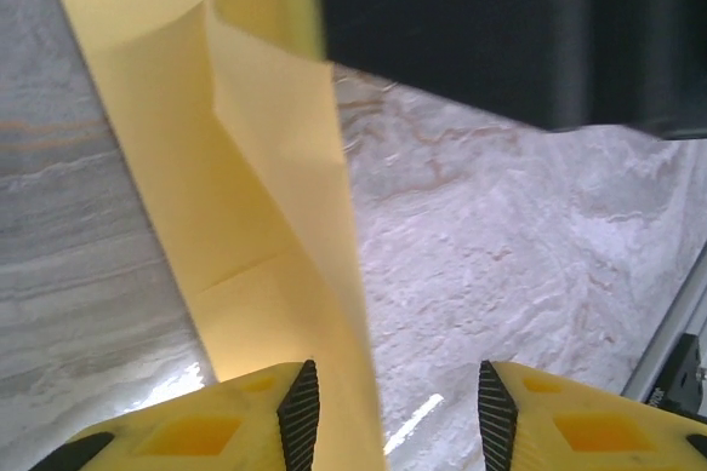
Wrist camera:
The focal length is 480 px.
**Question:** The sheet located at (x=258, y=196) within 10 cm of the fingers' ends?
A: Yes B: No
**Answer:** A

